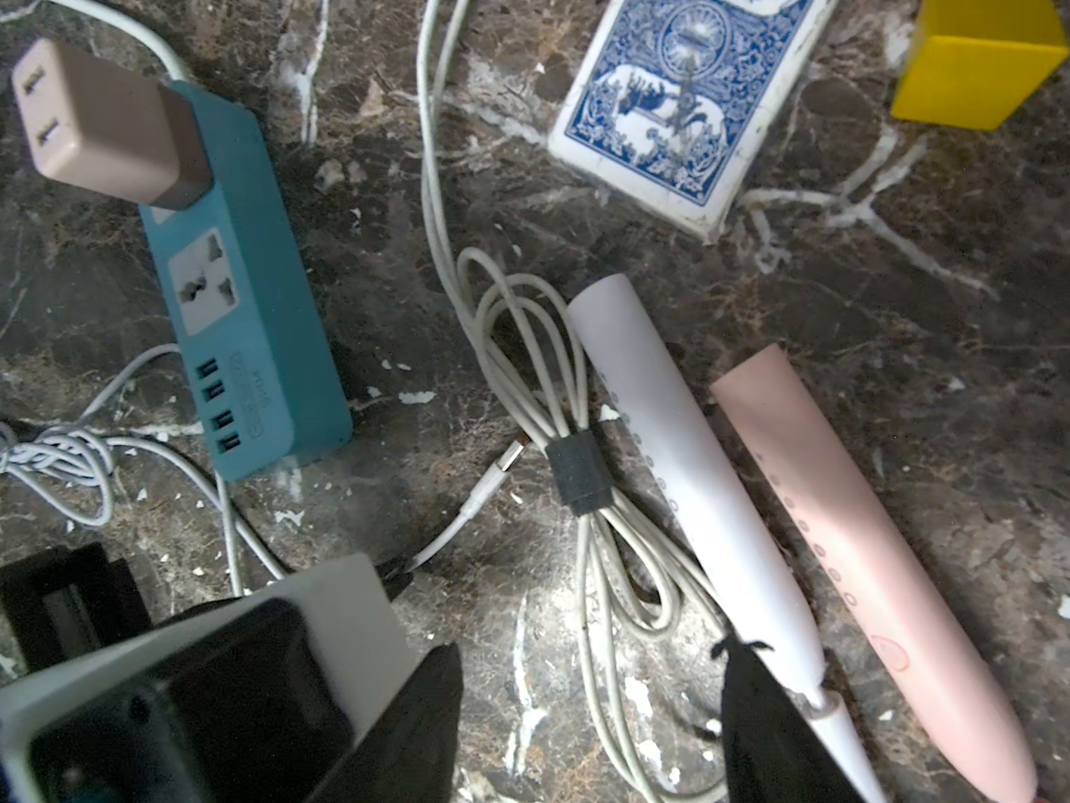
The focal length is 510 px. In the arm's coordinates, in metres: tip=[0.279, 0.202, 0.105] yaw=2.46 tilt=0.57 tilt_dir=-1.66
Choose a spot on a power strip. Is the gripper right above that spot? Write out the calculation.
Power strip: pixel (243, 322)
Where the gripper would land: (677, 528)
Error right in the picture ≈ -0.173 m
Error up in the picture ≈ 0.072 m
Picture right, in the arm's axes = (cos(yaw), sin(yaw)) = (cos(2.46), sin(2.46)) = (-0.777, 0.630)
Picture up, in the arm's axes = (-sin(yaw), cos(yaw)) = (-0.630, -0.777)
Move = error right * picture right + error up * picture up = -0.173 * (-0.777, 0.630) + 0.072 * (-0.630, -0.777) = (0.089, -0.165) m
Target = tip + move = (0.279, 0.202) + (0.089, -0.165) = (0.368, 0.037) m
Length of the move = sqrt(0.089^2 + (-0.165)^2) = 0.187 m
Lined up (within 0.02 m)? 0.187 >= 0.02, so no
